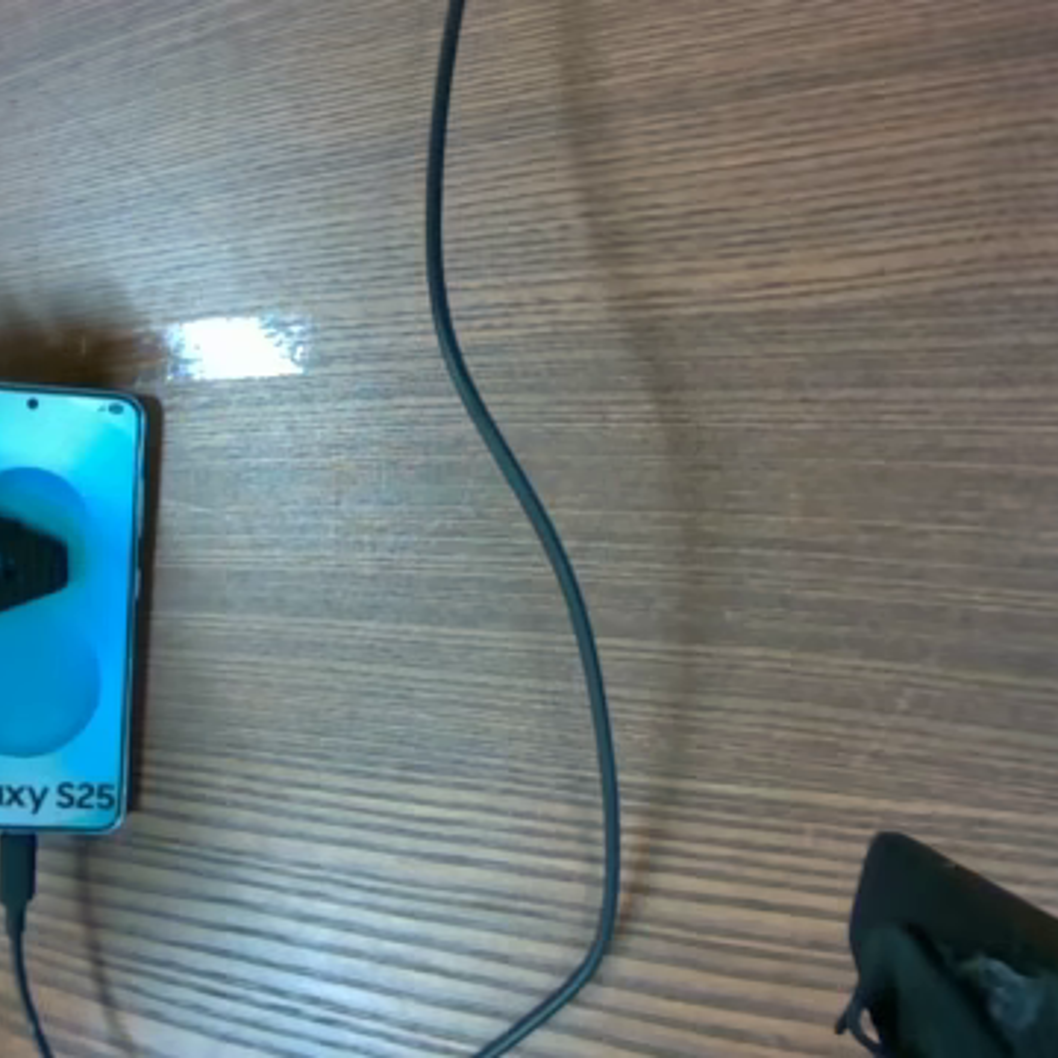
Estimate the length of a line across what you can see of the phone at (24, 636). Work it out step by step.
Physical span ≈ 13.8 cm
Endpoints: (18, 825), (34, 385)
Span in the image = √((34 - 18)² + (825 - 385)²) = 440 px
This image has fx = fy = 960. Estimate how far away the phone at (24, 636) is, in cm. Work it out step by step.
Depth = focal length · physical span / span in the image = 960 · 13.8 / 440 = 30.1 cm
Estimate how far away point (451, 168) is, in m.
0.265
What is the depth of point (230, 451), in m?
0.299
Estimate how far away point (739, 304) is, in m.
0.234
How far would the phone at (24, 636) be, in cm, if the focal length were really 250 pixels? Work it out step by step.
Depth = focal length · physical span / span in the image = 250 · 13.8 / 440 = 7.8 cm
